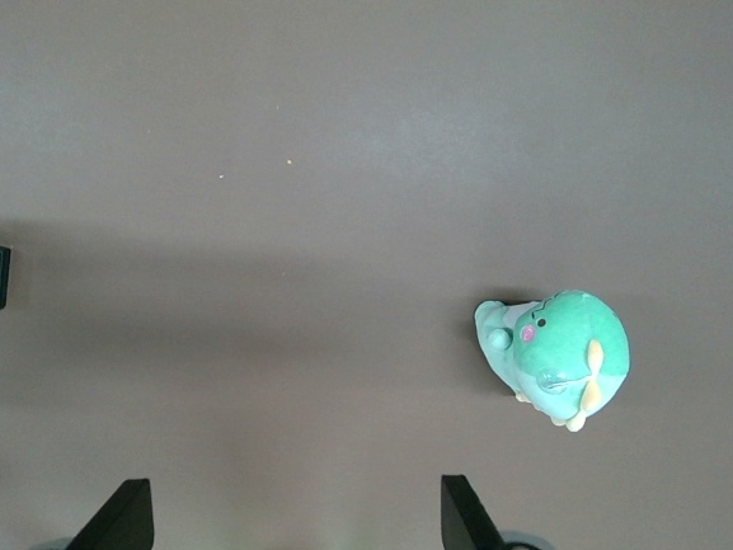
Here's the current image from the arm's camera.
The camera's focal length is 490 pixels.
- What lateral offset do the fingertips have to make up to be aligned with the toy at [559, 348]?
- 0.22 m to the right to line up with the toy at [559, 348].
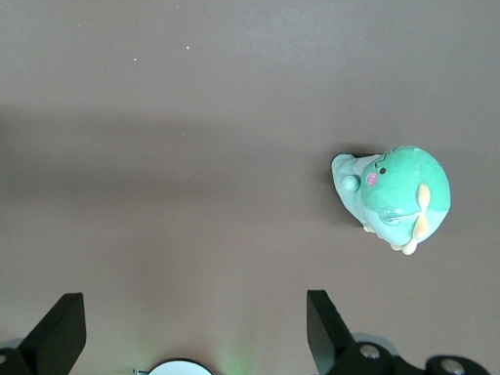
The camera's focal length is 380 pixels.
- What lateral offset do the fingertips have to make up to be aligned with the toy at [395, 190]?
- 0.22 m to the right to line up with the toy at [395, 190].
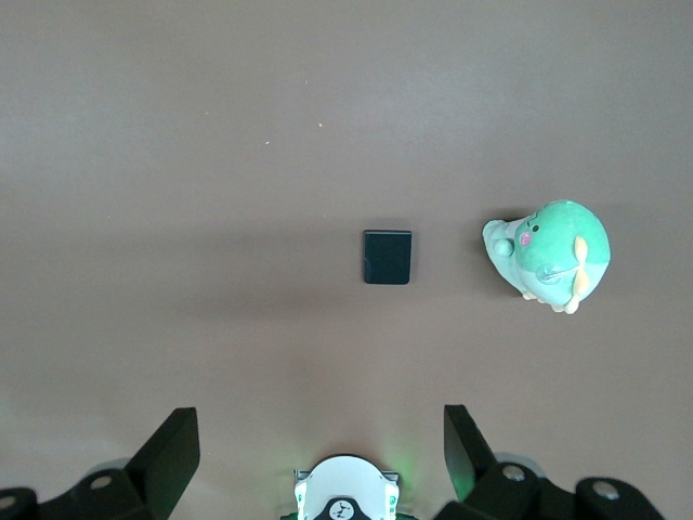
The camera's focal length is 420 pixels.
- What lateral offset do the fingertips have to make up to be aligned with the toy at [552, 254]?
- 0.24 m to the right to line up with the toy at [552, 254].
